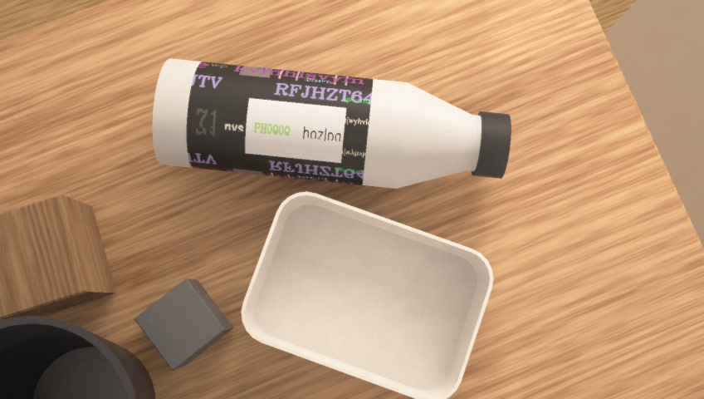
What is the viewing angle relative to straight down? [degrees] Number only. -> 7
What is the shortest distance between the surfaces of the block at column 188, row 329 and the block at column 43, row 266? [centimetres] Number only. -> 2
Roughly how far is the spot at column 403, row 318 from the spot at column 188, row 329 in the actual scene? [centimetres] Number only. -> 10
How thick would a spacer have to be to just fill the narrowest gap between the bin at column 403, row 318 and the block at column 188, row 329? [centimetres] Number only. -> 1
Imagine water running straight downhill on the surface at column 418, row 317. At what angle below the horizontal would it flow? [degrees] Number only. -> 0
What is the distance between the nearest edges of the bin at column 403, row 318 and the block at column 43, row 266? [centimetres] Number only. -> 7
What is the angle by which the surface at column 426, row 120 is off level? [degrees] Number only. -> 22
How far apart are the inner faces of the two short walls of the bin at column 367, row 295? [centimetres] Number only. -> 10
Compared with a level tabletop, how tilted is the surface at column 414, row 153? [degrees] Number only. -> 36
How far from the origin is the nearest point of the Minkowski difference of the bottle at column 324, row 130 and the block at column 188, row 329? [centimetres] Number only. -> 5
